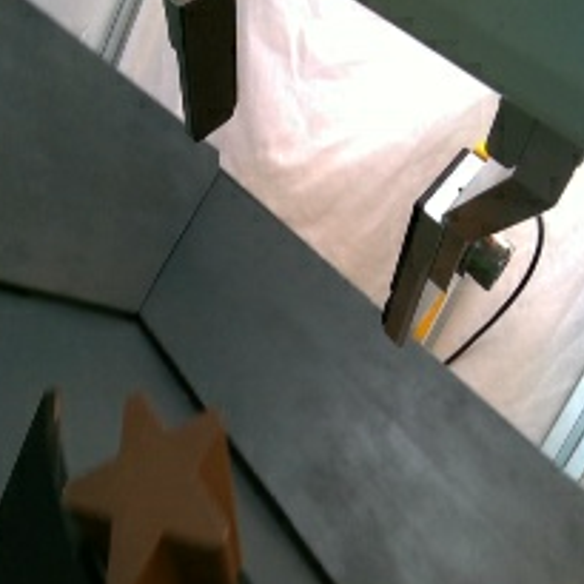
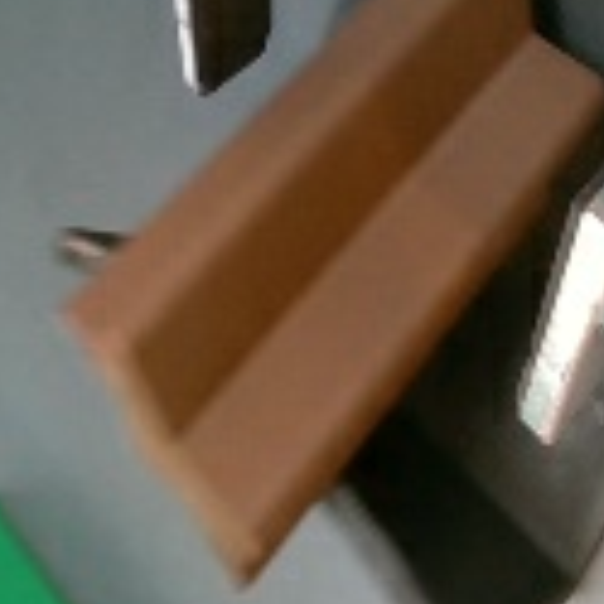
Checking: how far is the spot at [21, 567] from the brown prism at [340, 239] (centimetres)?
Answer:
21.6
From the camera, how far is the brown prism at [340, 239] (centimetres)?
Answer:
13.8
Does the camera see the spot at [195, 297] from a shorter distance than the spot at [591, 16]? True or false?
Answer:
True
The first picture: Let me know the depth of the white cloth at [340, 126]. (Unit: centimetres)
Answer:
65.2
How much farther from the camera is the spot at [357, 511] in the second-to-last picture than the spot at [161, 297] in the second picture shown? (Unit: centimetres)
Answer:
24.3
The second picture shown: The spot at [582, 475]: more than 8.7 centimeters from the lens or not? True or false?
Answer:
True
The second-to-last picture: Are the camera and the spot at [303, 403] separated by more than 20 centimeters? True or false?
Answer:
True
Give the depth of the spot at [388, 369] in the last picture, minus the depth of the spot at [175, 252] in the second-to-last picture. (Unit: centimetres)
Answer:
-39.3
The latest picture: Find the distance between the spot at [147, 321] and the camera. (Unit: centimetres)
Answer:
11.7
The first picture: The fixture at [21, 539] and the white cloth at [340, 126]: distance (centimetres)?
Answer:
57.7
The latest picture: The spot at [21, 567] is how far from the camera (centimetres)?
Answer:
29.7
